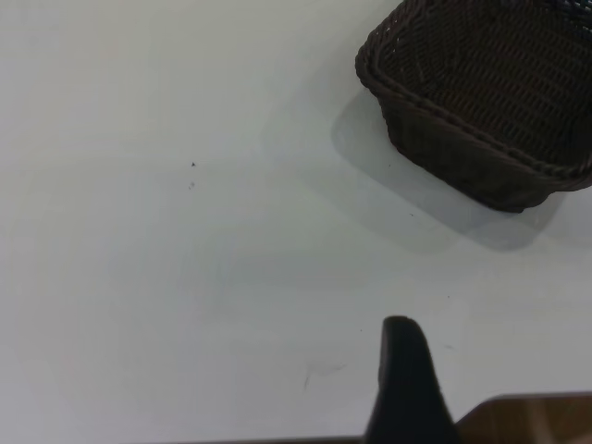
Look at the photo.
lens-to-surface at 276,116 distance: 516 millimetres.
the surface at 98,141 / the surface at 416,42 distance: 284 millimetres.
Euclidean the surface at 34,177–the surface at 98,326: 148 millimetres.
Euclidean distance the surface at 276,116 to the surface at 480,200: 194 millimetres.
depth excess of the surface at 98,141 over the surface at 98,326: 76 millimetres.
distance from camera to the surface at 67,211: 464 millimetres.
